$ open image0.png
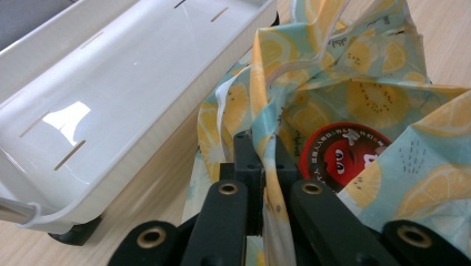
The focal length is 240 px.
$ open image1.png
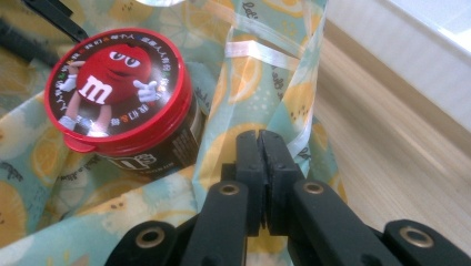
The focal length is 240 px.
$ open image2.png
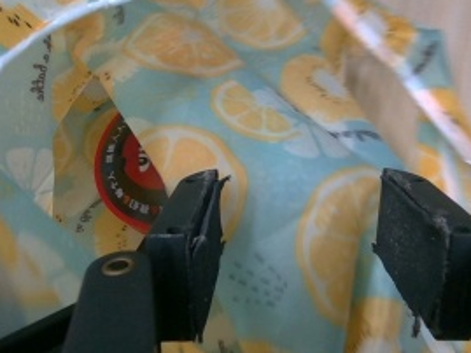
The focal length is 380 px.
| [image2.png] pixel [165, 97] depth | 15.6 cm |
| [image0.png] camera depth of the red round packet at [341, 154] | 16.0 cm |
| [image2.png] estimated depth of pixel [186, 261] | 7.3 cm |
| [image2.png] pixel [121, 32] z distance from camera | 17.1 cm |
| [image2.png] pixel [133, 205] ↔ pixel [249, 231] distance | 6.0 cm |
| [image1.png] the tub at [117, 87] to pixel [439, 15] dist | 24.2 cm |
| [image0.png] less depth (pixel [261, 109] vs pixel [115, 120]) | pixel [261, 109] |
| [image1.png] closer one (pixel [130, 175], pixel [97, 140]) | pixel [97, 140] |
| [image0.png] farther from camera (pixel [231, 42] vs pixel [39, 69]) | pixel [39, 69] |
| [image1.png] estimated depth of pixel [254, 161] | 8.1 cm |
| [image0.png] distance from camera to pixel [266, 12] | 26.2 cm |
